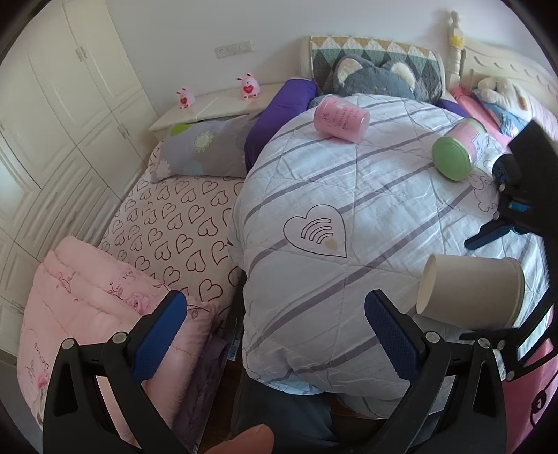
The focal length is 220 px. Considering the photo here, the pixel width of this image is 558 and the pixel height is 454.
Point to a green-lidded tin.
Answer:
(457, 150)

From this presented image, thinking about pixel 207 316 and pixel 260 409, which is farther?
pixel 207 316

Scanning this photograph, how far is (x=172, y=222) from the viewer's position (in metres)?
0.882

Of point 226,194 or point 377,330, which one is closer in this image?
point 377,330

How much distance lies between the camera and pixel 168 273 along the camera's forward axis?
74.4 centimetres

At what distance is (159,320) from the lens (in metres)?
0.077

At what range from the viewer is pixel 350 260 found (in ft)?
0.630

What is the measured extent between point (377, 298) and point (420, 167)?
245 mm

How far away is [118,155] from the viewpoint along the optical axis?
128.4 cm

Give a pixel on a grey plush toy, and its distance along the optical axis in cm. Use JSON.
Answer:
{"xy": [377, 77], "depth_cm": 65.5}

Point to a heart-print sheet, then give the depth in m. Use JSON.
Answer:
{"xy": [174, 224], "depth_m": 0.876}

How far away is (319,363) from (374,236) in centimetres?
13.4

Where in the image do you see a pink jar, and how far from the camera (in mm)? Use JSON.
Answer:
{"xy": [342, 119], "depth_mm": 262}

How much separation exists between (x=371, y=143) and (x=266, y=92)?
3.439 ft

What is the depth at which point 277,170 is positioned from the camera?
282 millimetres

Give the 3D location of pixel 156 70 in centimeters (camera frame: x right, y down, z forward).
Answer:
(-92.8, -125.2, 114.9)

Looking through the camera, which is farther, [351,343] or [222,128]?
[222,128]

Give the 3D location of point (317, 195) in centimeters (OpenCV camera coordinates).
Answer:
(5.0, -4.0, 24.3)

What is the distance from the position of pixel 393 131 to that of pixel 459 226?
19.7cm

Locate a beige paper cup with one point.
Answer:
(471,292)

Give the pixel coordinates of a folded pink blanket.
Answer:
(87, 314)

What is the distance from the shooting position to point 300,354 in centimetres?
17.8

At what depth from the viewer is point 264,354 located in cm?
21.9
